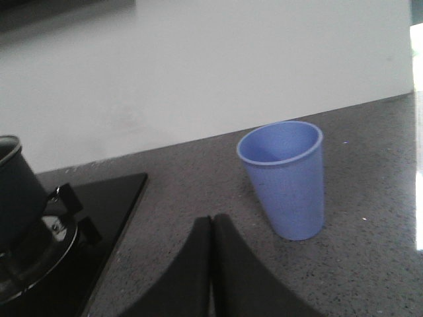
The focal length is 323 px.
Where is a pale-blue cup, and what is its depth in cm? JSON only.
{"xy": [285, 179], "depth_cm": 28.5}
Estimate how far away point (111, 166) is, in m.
0.617
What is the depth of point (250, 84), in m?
0.546
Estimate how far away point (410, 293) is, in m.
0.260
